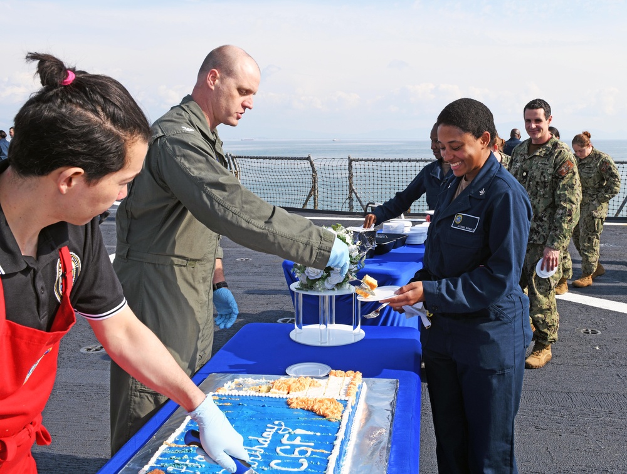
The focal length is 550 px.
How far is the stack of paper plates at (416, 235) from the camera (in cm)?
481.6
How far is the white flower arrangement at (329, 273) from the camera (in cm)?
236.1
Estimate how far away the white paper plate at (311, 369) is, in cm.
204.7
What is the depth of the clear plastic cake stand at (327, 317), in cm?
246.9
